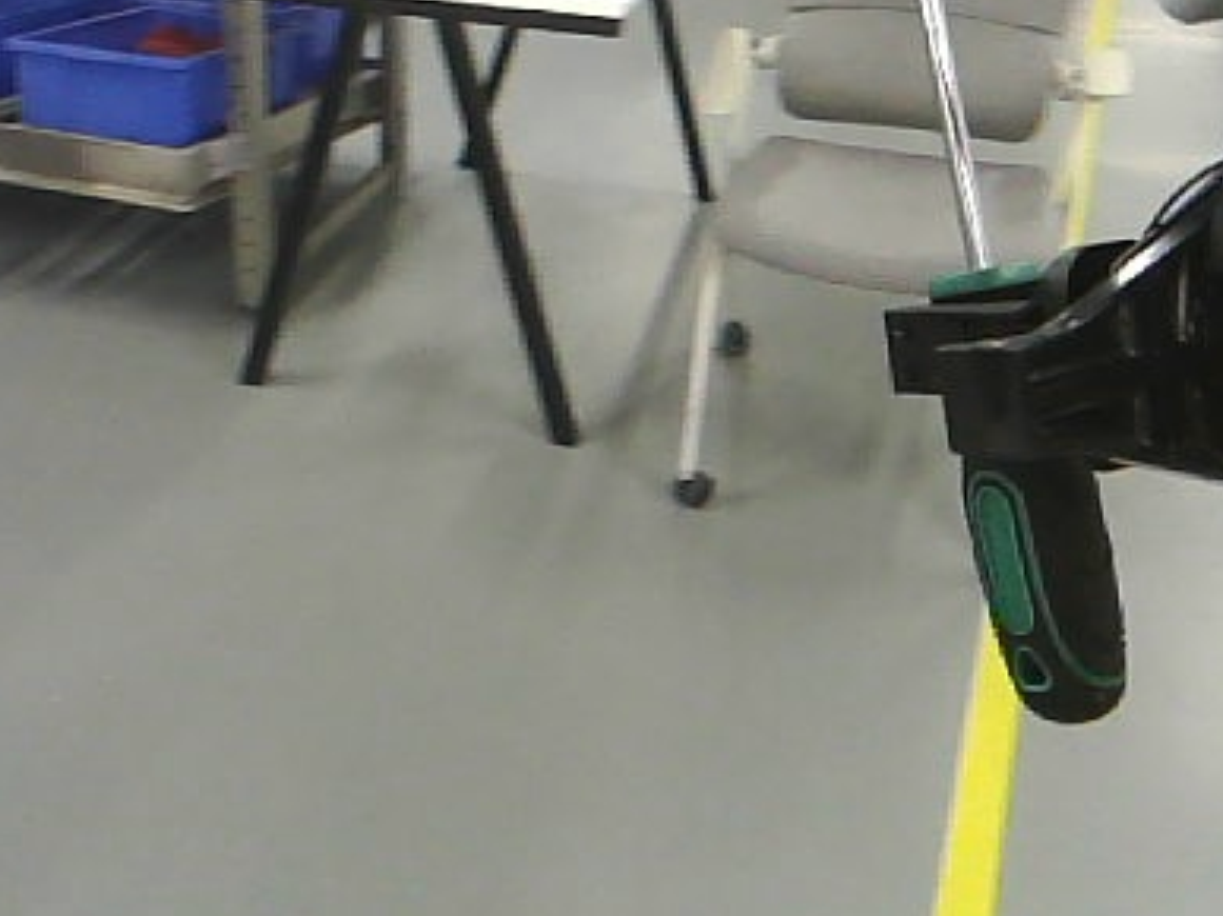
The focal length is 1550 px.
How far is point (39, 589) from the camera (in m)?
2.17
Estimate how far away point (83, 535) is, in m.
2.19
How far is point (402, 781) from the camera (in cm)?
176.4
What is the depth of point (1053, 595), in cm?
36.2
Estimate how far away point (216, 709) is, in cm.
194.1
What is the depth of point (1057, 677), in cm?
36.2
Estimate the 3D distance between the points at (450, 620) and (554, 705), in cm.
19.6
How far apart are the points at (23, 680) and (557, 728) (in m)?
0.68
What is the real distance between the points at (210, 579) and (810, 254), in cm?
94.3
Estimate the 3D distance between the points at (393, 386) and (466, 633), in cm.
67.8
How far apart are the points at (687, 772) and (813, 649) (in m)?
0.28
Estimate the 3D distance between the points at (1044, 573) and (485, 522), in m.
1.86
